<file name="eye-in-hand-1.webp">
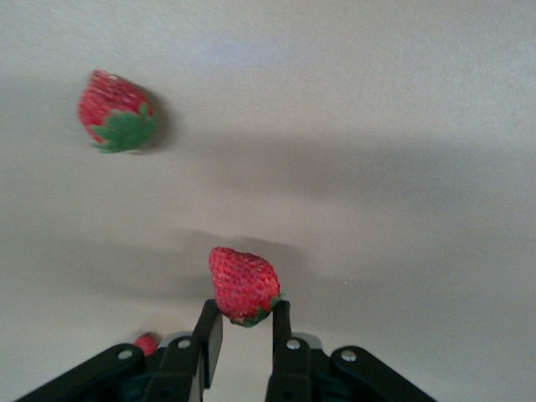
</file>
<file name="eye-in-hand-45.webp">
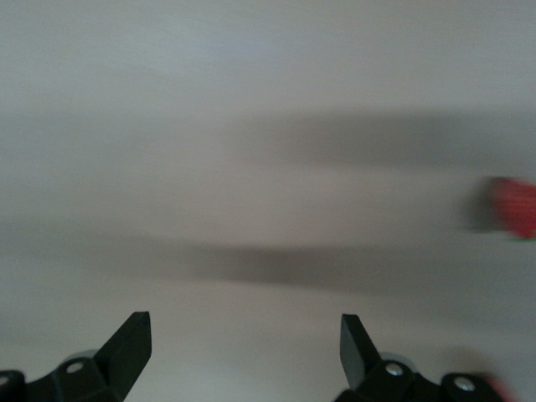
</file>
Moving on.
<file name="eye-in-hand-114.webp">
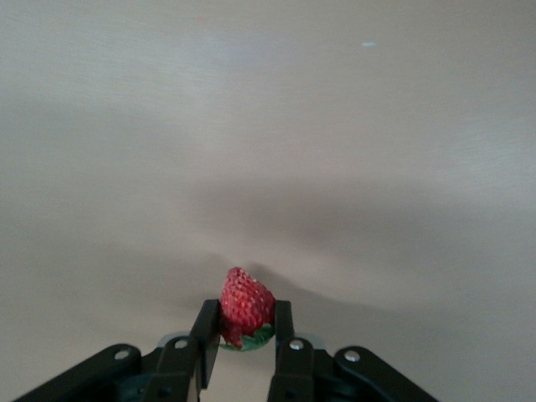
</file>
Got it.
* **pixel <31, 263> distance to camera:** 7.4 inches
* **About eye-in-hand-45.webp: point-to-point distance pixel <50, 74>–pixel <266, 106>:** 5.5 inches
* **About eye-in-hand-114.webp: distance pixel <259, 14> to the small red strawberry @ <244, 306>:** 5.6 inches
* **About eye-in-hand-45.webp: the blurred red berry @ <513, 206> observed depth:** 7.3 inches
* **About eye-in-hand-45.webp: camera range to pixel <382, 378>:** 3.9 inches
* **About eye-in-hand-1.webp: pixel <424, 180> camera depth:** 6.6 inches
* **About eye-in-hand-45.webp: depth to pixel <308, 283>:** 9.1 inches
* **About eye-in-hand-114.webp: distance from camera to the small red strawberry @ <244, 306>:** 6.1 inches
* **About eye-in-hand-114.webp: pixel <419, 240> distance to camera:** 6.8 inches
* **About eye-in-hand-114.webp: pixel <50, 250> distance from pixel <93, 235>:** 1.1 inches
